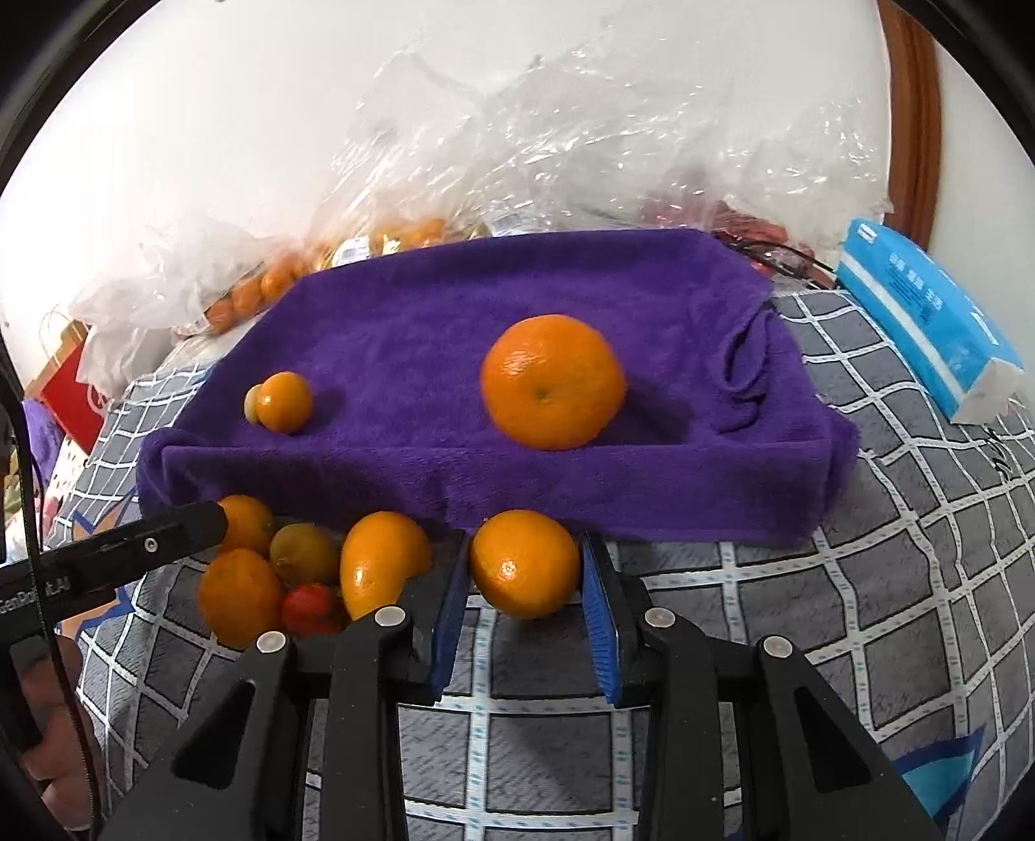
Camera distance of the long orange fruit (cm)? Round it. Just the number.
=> 11
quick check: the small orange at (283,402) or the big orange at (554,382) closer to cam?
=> big orange
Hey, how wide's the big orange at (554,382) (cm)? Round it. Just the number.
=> 4
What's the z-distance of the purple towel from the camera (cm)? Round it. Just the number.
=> 23
